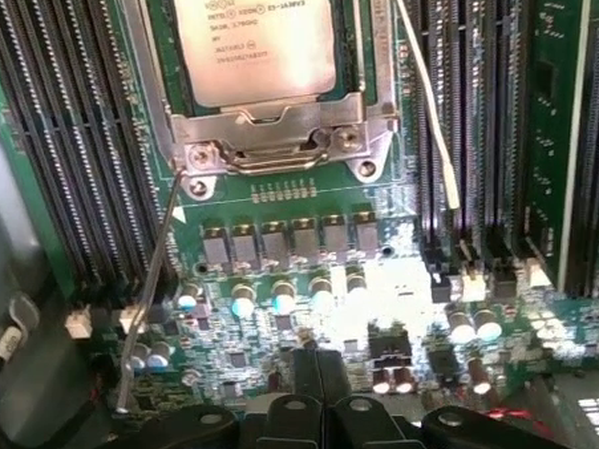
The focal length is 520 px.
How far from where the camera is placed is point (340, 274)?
0.625ft

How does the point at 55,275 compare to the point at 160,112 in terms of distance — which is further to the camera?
the point at 55,275

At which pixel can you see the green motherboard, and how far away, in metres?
[291, 278], 0.193 metres

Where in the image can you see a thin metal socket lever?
(152,278)

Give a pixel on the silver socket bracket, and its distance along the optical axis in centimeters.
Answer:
(253, 138), 16.0 centimeters

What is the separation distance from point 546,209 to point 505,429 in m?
0.080

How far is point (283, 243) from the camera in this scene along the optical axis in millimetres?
179

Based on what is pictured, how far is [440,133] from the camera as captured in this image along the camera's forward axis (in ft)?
0.520

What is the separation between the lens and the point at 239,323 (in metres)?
0.204

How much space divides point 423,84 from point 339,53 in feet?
0.089

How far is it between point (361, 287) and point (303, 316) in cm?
2.9

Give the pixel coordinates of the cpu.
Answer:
(255, 21)

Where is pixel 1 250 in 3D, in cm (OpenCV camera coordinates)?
(-10.3, 0.9, 17.6)

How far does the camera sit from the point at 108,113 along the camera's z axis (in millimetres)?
162

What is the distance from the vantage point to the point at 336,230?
0.176 meters

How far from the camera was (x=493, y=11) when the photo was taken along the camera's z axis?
14.5 centimetres

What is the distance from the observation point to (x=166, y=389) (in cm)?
22.2

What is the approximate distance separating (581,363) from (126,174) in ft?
0.608

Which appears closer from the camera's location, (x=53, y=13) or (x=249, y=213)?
(x=53, y=13)

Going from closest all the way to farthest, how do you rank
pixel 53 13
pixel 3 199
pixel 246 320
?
pixel 53 13 → pixel 3 199 → pixel 246 320

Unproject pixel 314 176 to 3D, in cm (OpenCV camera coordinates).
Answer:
(0.5, -1.6, 17.3)
